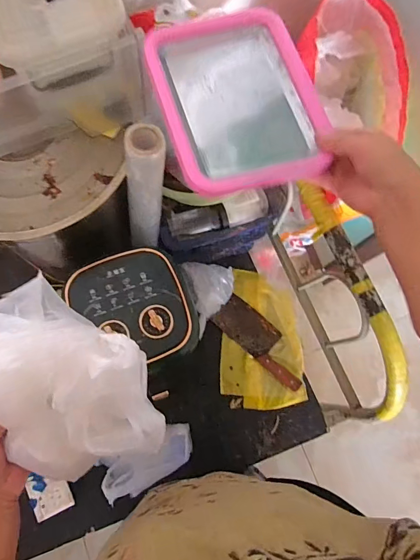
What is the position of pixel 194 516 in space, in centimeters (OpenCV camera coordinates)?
(-1.5, 20.8, 31.2)

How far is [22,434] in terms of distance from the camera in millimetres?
331

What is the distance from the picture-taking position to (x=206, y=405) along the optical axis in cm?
91.9

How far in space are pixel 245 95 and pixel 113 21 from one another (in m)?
0.24

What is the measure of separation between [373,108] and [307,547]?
899 millimetres

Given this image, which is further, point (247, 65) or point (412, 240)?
point (247, 65)

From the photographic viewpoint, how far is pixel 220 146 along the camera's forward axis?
1.354ft

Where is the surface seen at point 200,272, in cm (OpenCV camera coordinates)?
(-2.8, -1.7, 88.2)

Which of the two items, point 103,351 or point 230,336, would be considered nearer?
point 103,351

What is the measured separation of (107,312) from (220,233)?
0.34 meters

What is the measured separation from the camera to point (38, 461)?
336 millimetres

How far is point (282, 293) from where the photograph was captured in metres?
1.04

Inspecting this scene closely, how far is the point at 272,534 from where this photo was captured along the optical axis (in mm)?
271

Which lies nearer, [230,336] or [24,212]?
[24,212]

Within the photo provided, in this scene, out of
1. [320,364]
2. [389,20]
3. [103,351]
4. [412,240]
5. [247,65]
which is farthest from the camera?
[320,364]

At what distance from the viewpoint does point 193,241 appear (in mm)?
854

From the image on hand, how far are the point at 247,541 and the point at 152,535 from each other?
8.6 centimetres

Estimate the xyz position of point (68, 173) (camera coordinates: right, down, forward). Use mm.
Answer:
(-244, -183, 596)

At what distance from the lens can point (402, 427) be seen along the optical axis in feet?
4.27

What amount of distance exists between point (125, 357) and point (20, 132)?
0.48 meters

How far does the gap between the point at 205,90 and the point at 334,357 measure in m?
0.74

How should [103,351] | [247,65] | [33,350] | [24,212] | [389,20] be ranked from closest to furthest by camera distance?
1. [33,350]
2. [103,351]
3. [247,65]
4. [24,212]
5. [389,20]

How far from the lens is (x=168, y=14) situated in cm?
65.2
